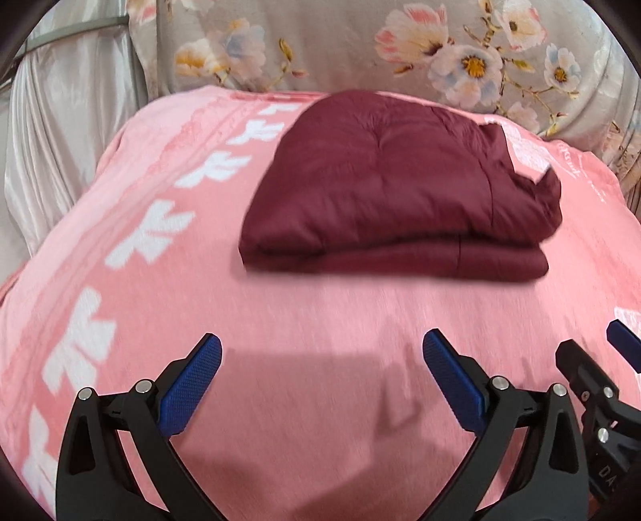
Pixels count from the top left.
Taking 7 cm as the threshold, is the point at 366,410 beyond it from the camera? Yes or no? Yes.
Depth reading at the point at 111,281? Use a full sentence. Along the camera's viewing axis, the point at 111,281 is 17.7 cm out.
What is the range offset of the point at 299,137 behind the point at 409,196? Use a full sentence. The depth of the point at 299,137 minus the depth of the point at 409,196 comes out to 6.9 cm.
For this photo, is the point at 214,137 or the point at 408,247 closer to the camera? Use a full sentence. Between the point at 214,137 and the point at 408,247, the one more in the foreground is the point at 408,247.
distance camera the point at 311,356
Use a full sentence. The point at 311,356 is at a depth of 13.2 cm.
What is the direct line distance between the point at 299,137 and the point at 214,137? Use a full sentence. Taking depth into account, the point at 299,137 and the point at 214,137 are 32.2 cm apart.
